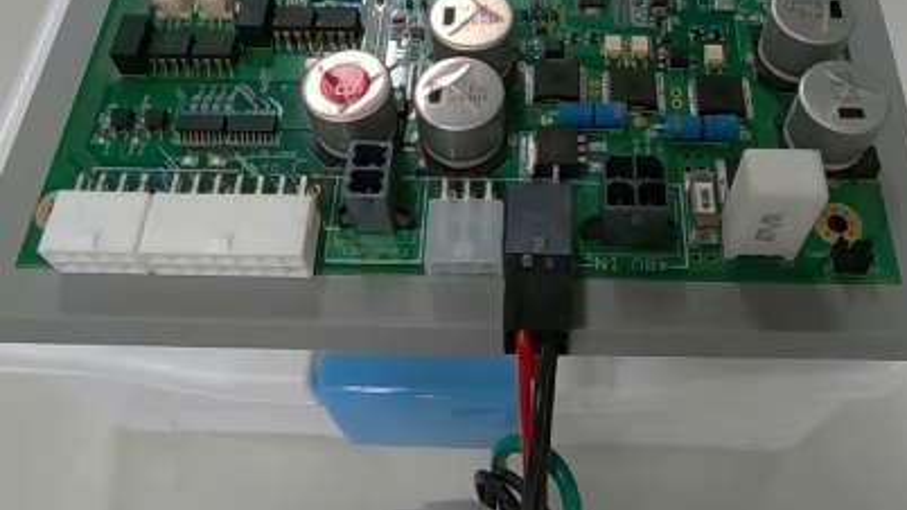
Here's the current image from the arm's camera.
(1) From this vantage point, how far off is the white connector at (77, 229)?
(1) 16.4 centimeters
(2) 8.4 centimeters
Solution: 1
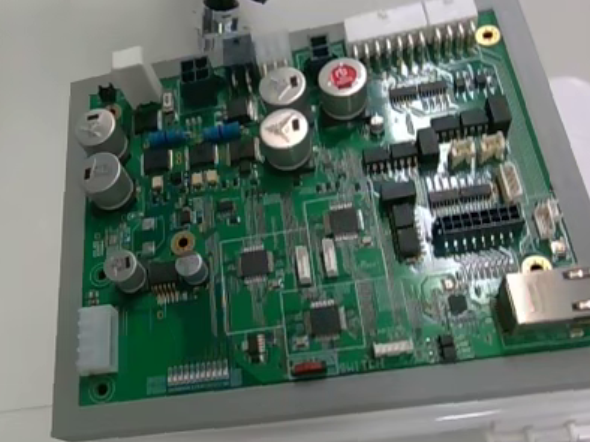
(2) From this vantage point, how far off is the board at (252, 312)?
(1) 20.6 centimeters
(2) 32.3 centimeters
(3) 13.1 centimeters
(4) 8.4 centimeters
Solution: 1
